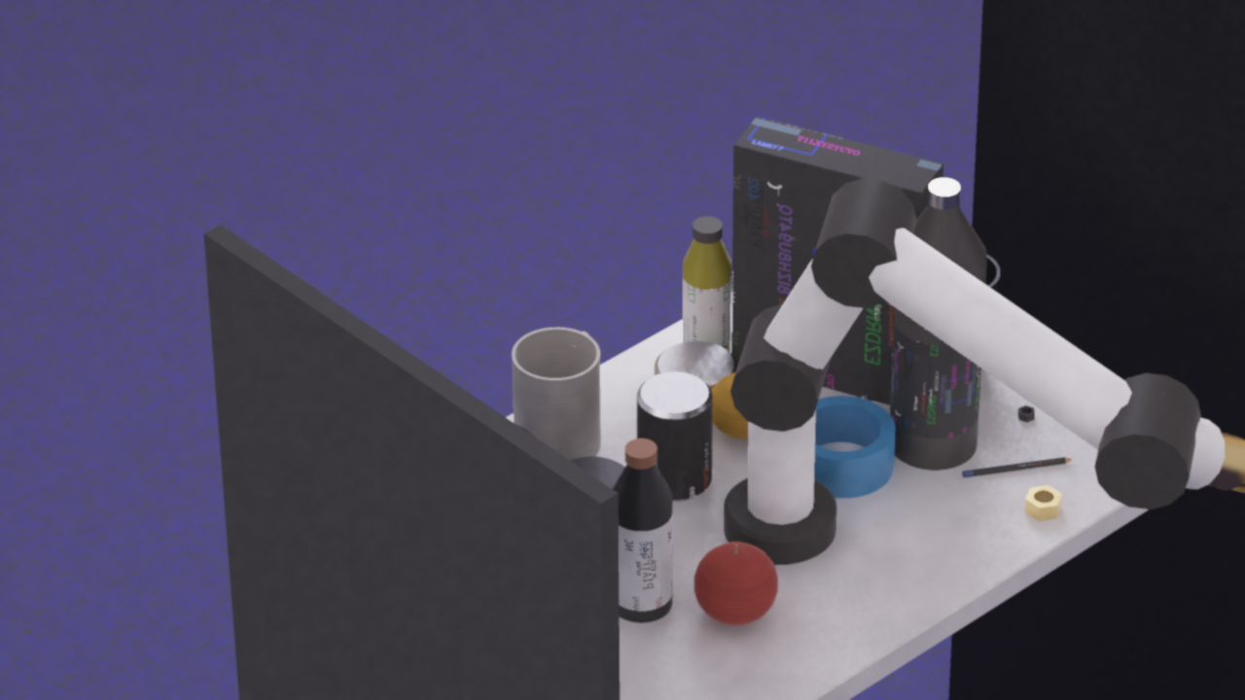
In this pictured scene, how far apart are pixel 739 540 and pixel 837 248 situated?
36.9 cm

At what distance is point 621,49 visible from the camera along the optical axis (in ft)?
21.694

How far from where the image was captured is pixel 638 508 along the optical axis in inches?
165.17

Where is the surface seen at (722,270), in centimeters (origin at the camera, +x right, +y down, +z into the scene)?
(10.1, -8.0, 454.2)

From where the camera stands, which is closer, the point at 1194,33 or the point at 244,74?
the point at 1194,33

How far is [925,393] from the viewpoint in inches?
173.38

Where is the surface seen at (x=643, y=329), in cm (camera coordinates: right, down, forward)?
(2.8, -2.8, 605.9)

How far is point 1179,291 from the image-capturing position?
187.22 inches

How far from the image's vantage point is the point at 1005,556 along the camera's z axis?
14.275 feet

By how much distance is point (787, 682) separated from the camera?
13.794 feet

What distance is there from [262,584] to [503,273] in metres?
1.881

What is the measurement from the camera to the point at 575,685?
3957mm

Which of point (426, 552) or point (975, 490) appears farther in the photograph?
point (975, 490)

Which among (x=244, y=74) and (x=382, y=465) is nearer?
(x=382, y=465)

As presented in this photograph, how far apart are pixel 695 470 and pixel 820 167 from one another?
0.320 metres

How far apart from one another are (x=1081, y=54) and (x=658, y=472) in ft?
2.637

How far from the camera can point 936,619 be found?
14.029ft

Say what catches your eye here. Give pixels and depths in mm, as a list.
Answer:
- bottle (707, 286): 4545 mm
- mug (558, 390): 4403 mm
